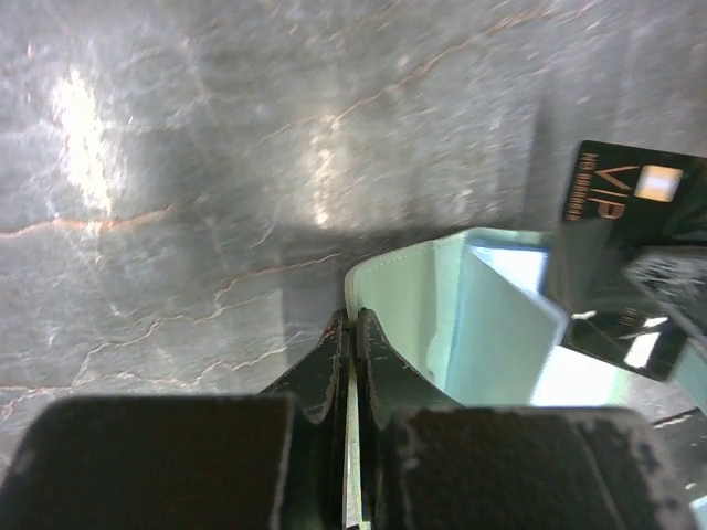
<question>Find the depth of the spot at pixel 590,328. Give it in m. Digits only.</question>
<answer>0.168</answer>
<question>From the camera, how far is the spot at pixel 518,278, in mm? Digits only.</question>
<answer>179</answer>
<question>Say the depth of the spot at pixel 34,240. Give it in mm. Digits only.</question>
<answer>129</answer>
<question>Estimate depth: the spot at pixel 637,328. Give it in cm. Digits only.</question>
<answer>16.1</answer>
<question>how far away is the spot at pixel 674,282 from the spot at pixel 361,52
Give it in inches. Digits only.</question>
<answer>5.1</answer>
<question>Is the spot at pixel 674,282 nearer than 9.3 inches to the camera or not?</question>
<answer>Yep</answer>
